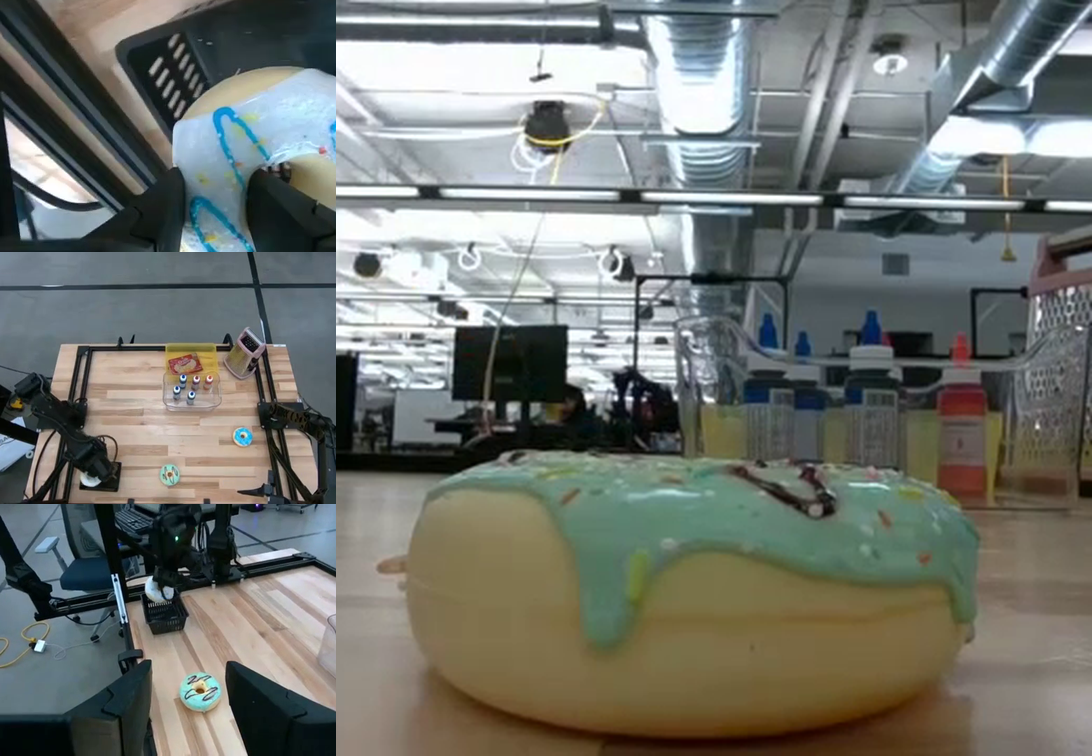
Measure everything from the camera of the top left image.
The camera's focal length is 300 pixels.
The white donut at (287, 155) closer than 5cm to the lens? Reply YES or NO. NO
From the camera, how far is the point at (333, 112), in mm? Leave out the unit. 90
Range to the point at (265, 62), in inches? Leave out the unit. 7
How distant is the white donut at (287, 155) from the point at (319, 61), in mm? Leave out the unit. 99
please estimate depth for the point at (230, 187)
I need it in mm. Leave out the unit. 92
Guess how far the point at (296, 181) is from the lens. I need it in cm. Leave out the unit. 10
